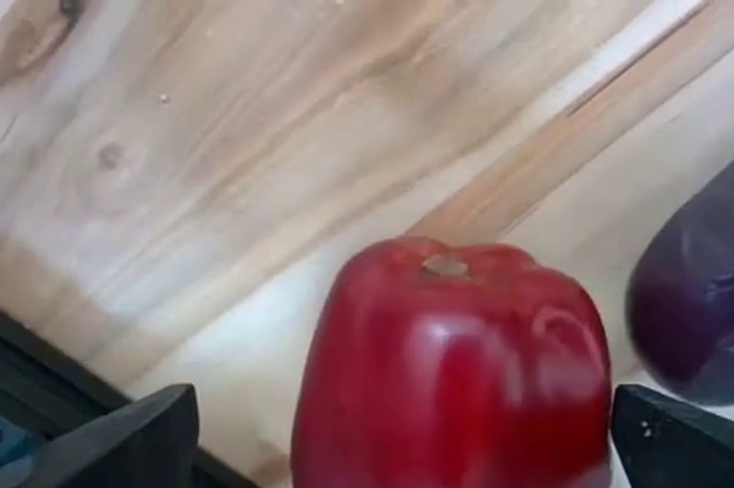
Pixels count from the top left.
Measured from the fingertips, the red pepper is 0.012 m away.
